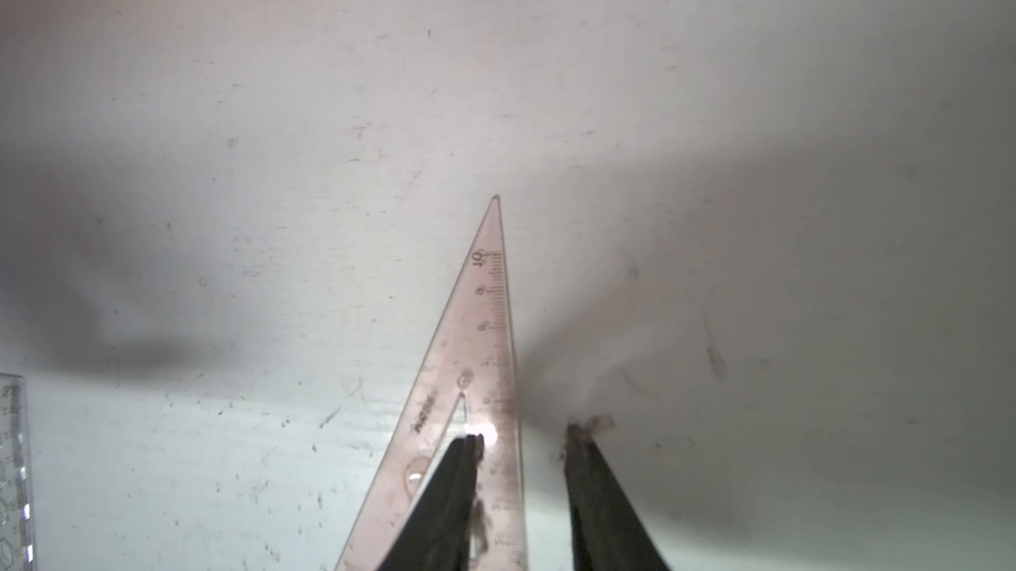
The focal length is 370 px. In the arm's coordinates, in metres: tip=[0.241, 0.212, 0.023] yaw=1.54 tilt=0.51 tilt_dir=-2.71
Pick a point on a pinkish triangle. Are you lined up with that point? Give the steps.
Pinkish triangle: pixel (478, 352)
Going straight down, the gripper lands at: (531, 424)
Offset right in the image ≈ -0.017 m
Offset up in the image ≈ 0.019 m
Image right, in the arm's axes = (cos(yaw), sin(yaw)) = (cos(1.54), sin(1.54)) = (0.031, 1.000)
Image up, in the arm's axes = (-sin(yaw), cos(yaw)) = (-1.000, 0.031)
Move = offset right * image right + offset up * image up = -0.017 * (0.031, 1.000) + 0.019 * (-1.000, 0.031) = (-0.020, -0.016) m
Goal = tip + move = (0.241, 0.212) + (-0.020, -0.016) = (0.221, 0.196) m
Distance to move = sqrt((-0.020)^2 + (-0.016)^2) = 0.026 m
Lined up (within 0.02 m)? 0.026 >= 0.02, so no
